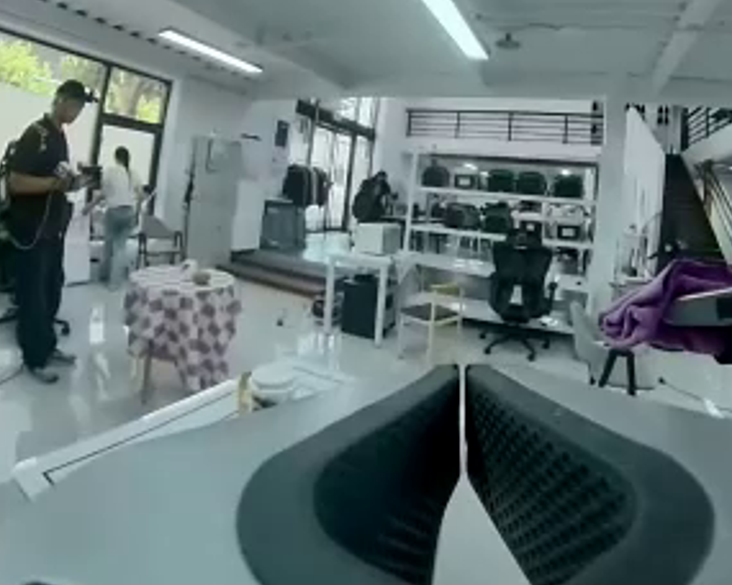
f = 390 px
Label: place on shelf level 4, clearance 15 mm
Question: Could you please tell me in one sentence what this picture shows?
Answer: It shows a bright indoor workspace with people, tables, chairs and shelves, seen from behind the dark textured fingers of a gripper.

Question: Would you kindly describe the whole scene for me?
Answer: This is a bright room with a shiny pale floor, ceiling lights and large windows, and a few people are towards the left and back. A round table with a checked cloth stands on the left, while white shelves holding rows of dark items and a black office chair are further back. Purple fabric is visible on the right, and two dark gripper fingers fill the lower foreground.

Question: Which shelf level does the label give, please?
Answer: Level 4.

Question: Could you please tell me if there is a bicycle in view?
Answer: No, there isn't.

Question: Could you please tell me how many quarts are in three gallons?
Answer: 12 quarts.

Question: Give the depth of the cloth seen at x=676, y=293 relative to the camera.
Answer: about 0.28m

